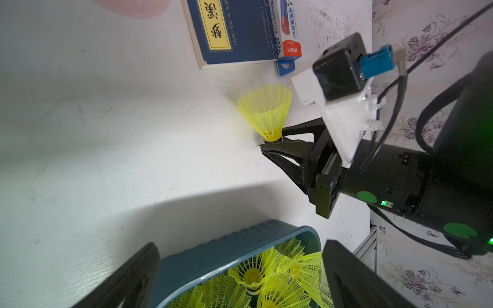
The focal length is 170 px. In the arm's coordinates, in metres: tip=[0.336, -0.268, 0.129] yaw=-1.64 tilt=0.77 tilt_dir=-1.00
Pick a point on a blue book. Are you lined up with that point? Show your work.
Blue book: pixel (230, 26)
Spot straight below the gripper: (178, 199)
Error right in the picture ≈ 0.057 m
Error up in the picture ≈ 0.183 m
Picture right, in the arm's axes = (cos(yaw), sin(yaw)) = (cos(-1.64), sin(-1.64)) = (-0.069, -0.998)
Picture up, in the arm's axes = (-sin(yaw), cos(yaw)) = (0.998, -0.069)
Move = error right × picture right + error up × picture up = 0.057 × (-0.069, -0.998) + 0.183 × (0.998, -0.069) = (0.179, -0.070) m
Target = tip + move = (0.336, -0.268) + (0.179, -0.070) = (0.515, -0.338) m
Length of the move = √(0.179² + (-0.070)²) = 0.192 m
Lined up (within 0.02 m)? 0.192 ≥ 0.02, so no
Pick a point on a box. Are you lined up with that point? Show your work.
Box: pixel (286, 41)
Spot straight below the gripper: (178, 199)
Error right in the picture ≈ 0.150 m
Error up in the picture ≈ 0.195 m
Picture right, in the arm's axes = (cos(yaw), sin(yaw)) = (cos(-1.64), sin(-1.64)) = (-0.069, -0.998)
Picture up, in the arm's axes = (-sin(yaw), cos(yaw)) = (0.998, -0.069)
Move = error right × picture right + error up × picture up = 0.150 × (-0.069, -0.998) + 0.195 × (0.998, -0.069) = (0.184, -0.163) m
Target = tip + move = (0.336, -0.268) + (0.184, -0.163) = (0.520, -0.431) m
Length of the move = √(0.184² + (-0.163)²) = 0.246 m
Lined up (within 0.02 m)? 0.246 ≥ 0.02, so no
